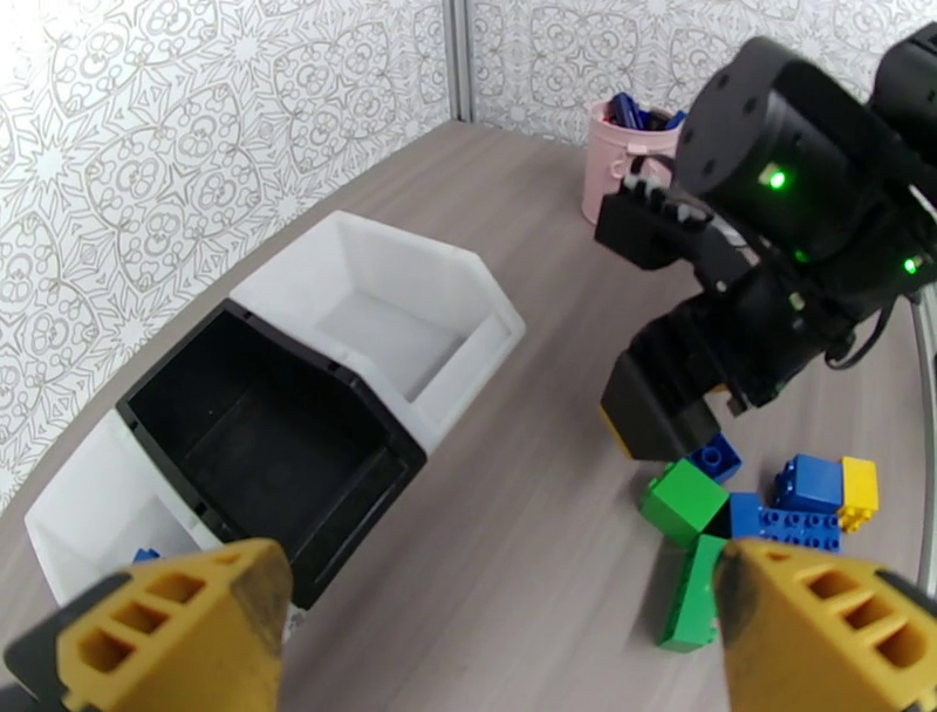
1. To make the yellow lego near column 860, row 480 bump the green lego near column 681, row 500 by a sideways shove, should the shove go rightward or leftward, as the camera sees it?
leftward
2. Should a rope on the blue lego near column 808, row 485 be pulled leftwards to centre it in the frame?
yes
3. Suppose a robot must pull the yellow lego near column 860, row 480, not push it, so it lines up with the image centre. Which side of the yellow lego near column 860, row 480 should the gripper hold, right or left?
left
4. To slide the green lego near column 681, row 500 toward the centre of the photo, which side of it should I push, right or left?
right
